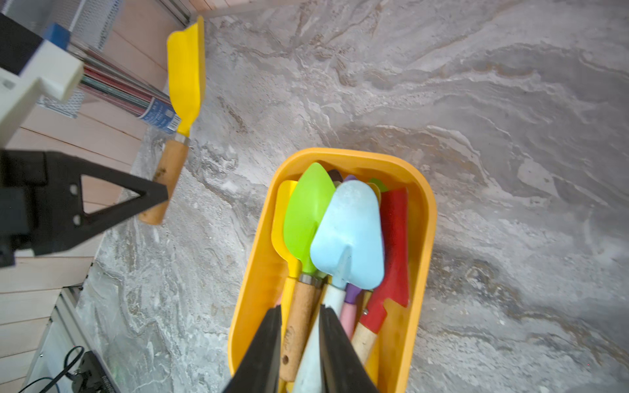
Quick one: the spot at column 55, row 380 nearer the lens than the spot at column 473, row 234? Return a boolean.
false
Quick one: the spot at column 247, row 149 nearer the lens than the spot at column 338, row 369? Return a boolean.
false
Quick one: the spot at column 397, row 335 nearer the lens than the spot at column 112, row 121? Return a boolean.
true
